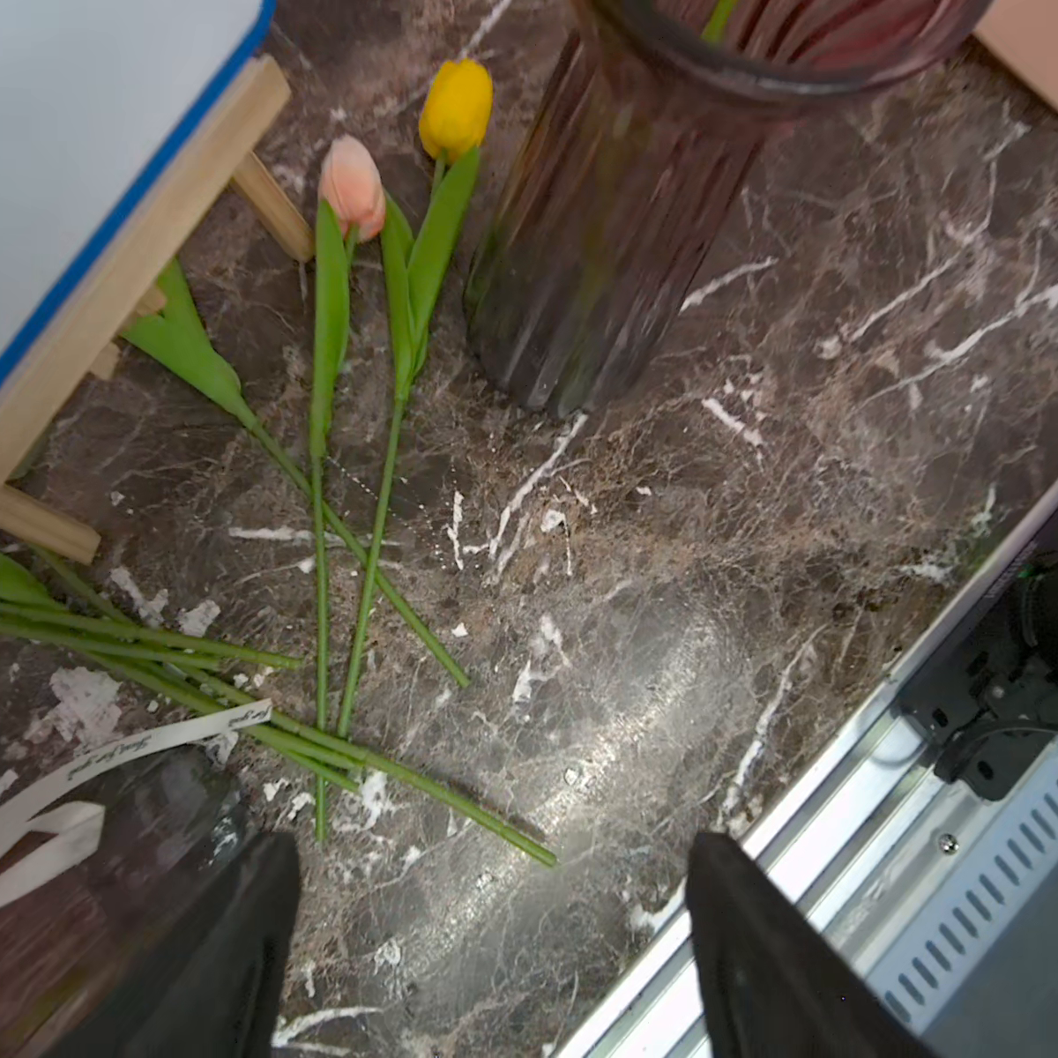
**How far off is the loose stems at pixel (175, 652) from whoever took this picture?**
29.2 cm.

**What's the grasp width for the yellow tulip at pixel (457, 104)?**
3.4 cm.

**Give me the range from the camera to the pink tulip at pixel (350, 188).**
29.0 cm.

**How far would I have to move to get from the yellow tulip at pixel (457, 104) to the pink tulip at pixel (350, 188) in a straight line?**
7.1 cm.

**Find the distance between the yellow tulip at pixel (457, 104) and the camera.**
30.3 cm.

